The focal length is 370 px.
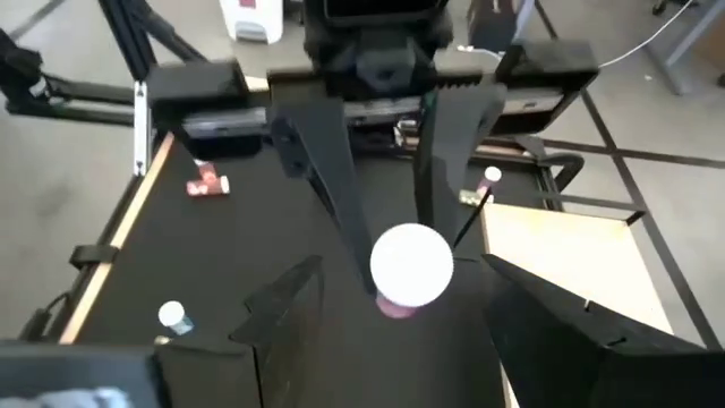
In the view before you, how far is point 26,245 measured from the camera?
55.02 inches

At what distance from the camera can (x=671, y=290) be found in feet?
5.296

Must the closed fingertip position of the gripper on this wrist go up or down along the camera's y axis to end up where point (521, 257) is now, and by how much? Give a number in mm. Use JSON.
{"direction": "down", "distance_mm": 43}

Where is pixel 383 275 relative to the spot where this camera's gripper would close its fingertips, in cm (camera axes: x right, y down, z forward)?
(-0.5, 0.3, 0.5)

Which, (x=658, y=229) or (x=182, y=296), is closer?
(x=182, y=296)

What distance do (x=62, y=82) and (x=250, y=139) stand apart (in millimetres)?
757

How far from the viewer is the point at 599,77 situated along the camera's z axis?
8.513 feet

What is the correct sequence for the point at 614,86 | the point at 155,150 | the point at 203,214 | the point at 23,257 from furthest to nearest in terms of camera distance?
the point at 614,86
the point at 23,257
the point at 155,150
the point at 203,214

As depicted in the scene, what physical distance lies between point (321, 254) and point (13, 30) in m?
2.734

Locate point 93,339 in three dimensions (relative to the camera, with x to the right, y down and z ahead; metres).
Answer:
(-0.346, 0.170, 0.463)

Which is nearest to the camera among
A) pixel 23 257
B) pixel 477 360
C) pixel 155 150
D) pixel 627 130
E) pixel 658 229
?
pixel 477 360

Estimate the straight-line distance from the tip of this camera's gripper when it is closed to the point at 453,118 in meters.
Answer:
0.072

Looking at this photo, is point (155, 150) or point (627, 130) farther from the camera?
point (627, 130)

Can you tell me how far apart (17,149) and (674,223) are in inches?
125.87

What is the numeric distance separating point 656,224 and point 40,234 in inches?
109.84

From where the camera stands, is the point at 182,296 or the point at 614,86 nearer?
the point at 182,296

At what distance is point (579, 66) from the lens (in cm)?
15.4

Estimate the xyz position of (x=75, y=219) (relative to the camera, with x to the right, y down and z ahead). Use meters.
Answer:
(-1.182, 0.053, 1.483)

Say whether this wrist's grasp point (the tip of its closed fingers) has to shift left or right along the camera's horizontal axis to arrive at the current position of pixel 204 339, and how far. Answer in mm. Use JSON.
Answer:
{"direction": "left", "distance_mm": 37}

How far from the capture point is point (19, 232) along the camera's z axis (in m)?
1.425

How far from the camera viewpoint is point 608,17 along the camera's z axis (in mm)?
3180

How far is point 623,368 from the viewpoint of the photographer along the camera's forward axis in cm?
5.3

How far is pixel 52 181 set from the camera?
157.8 cm

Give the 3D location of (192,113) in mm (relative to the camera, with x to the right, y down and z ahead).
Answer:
(-73, -39, 155)

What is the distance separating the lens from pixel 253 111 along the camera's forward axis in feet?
0.529

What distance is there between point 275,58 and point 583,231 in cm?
223.7
